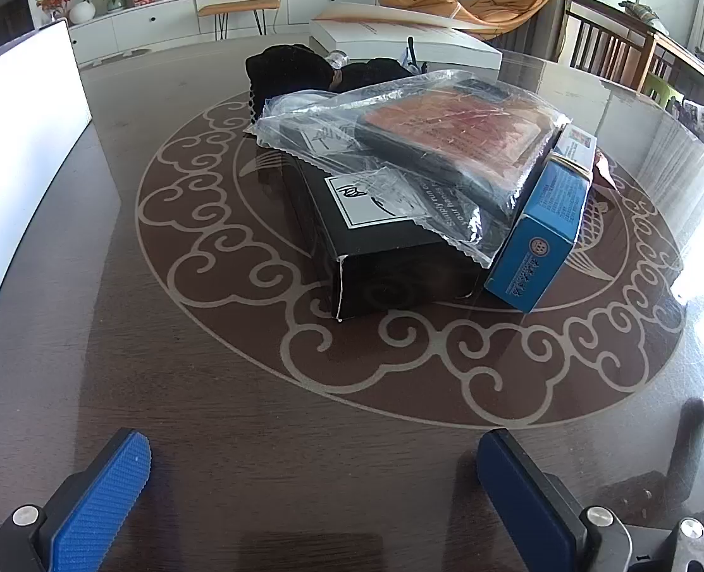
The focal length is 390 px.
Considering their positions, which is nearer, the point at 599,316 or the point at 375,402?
the point at 375,402

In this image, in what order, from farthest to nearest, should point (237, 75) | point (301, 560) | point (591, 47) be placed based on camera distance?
point (591, 47) → point (237, 75) → point (301, 560)

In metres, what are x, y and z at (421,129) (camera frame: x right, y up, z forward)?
(0.031, 0.067, 0.157)

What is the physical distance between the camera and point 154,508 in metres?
0.092

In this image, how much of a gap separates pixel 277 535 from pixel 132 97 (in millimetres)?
367

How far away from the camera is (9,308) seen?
133 mm

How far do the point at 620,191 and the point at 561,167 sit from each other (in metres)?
0.142

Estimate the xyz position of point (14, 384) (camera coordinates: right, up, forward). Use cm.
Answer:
(-13.6, -3.7, 11.0)

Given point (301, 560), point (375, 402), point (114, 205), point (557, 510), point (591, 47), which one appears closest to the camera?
point (557, 510)

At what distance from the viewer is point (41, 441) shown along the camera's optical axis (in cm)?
9.8

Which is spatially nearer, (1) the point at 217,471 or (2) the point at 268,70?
(1) the point at 217,471

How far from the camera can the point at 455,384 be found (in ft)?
0.428

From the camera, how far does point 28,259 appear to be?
155mm

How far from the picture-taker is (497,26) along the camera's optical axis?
164.3 cm

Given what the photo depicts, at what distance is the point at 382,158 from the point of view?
0.150 metres

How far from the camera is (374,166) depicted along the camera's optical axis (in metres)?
0.151

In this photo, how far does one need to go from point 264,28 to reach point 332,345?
2.773 m

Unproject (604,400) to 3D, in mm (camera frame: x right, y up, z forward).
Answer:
(104, -43, 130)

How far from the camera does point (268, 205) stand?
18.6 cm

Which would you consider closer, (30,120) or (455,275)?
(455,275)

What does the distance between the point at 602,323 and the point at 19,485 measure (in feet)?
0.819

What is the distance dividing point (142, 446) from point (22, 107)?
8.57 inches

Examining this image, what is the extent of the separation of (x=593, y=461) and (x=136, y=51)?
298.4cm
